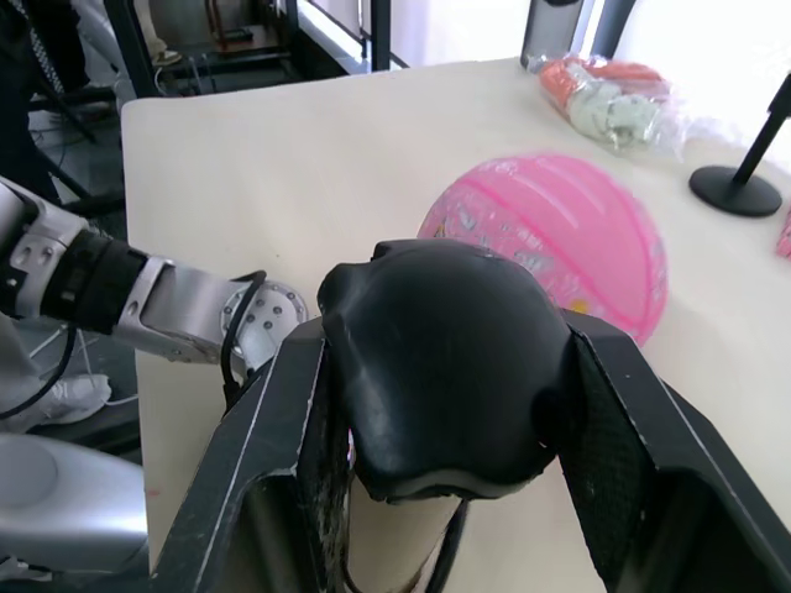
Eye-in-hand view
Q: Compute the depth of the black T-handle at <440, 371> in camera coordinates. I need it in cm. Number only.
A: 6.9
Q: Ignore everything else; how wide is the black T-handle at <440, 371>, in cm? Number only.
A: 3.7
